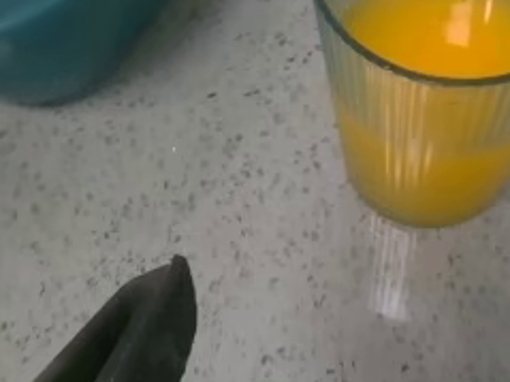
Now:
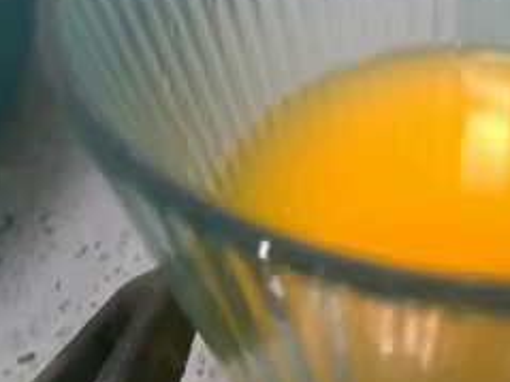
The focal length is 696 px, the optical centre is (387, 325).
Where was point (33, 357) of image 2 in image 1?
[215, 95]
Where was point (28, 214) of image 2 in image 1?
[205, 9]
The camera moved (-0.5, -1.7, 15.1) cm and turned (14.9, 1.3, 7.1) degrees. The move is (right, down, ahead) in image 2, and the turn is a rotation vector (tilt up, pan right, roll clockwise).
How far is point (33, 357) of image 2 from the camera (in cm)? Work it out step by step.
Same point in image 1: (215, 95)
Lens distortion: small
Without the rotation = (215, 95) rotated by (-14.9, -1.3, -7.1) degrees = (191, 305)
Shift in x = 191 − 33 = 158 px
Pixels from centre = 191 − 387 = -196 px
Depth = (focal length × move right − pixels from centre × move ahead) / shift = (696 × (-0.5) − (-196) × 15.1) / 158 = (-348 − (-2959.6)) / 158 = 2611.6 / 158 = 16.5 cm
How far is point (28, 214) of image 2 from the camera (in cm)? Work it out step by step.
Same point in image 1: (205, 9)
Lens distortion: small
Without the rotation = (205, 9) rotated by (-14.9, -1.3, -7.1) degrees = (178, 230)
Shift in x = 178 − 28 = 150 px
Pixels from centre = 178 − 387 = -209 px
Depth = (focal length × move right − pixels from centre × move ahead) / shift = (696 × (-0.5) − (-209) × 15.1) / 150 = (-348 − (-3155.9)) / 150 = 2807.9 / 150 = 18.7 cm
